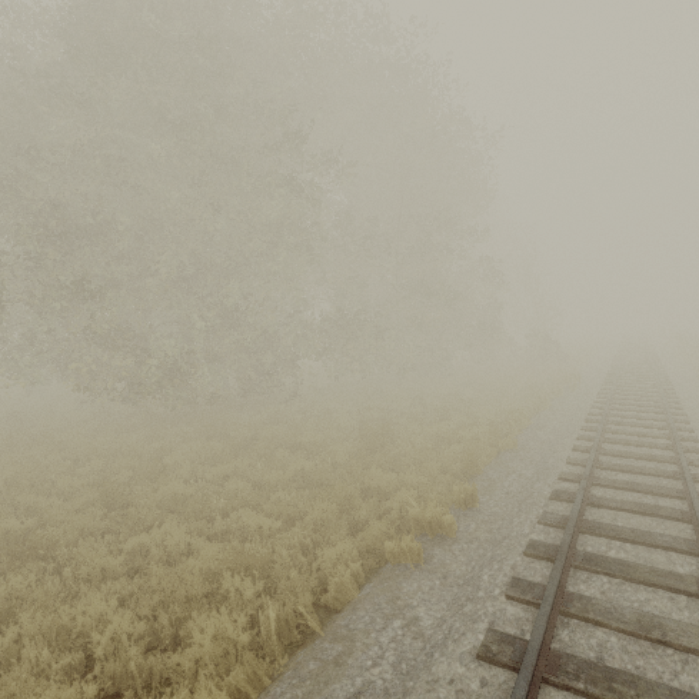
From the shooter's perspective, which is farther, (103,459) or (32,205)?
(32,205)

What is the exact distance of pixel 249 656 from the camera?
4.74 metres

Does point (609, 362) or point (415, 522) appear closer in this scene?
point (415, 522)

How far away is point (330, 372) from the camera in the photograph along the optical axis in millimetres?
18969

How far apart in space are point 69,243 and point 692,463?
15.7 metres

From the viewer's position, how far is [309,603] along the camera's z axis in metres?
5.71

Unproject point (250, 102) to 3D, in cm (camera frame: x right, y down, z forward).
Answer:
(-342, -875, 1578)

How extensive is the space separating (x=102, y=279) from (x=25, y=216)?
8.22ft

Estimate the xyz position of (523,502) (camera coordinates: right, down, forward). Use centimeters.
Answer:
(292, 252, 763)

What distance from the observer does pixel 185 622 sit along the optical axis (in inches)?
222

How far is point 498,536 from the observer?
6611 mm

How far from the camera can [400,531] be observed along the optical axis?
7.87m

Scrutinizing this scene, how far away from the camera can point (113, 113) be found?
532 inches

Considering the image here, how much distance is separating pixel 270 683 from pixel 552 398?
15.4 m

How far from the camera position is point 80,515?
27.4 feet

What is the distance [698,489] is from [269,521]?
24.0 ft

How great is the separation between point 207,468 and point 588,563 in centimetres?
794

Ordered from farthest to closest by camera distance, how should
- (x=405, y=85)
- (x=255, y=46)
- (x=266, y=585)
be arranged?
1. (x=405, y=85)
2. (x=255, y=46)
3. (x=266, y=585)

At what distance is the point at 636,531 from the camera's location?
6.29 m

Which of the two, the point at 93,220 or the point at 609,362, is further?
the point at 609,362

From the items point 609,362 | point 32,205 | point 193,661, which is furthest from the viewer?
point 609,362

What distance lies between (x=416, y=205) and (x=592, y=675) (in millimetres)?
21118

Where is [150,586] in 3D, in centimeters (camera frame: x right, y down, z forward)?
(-252, 302, 621)
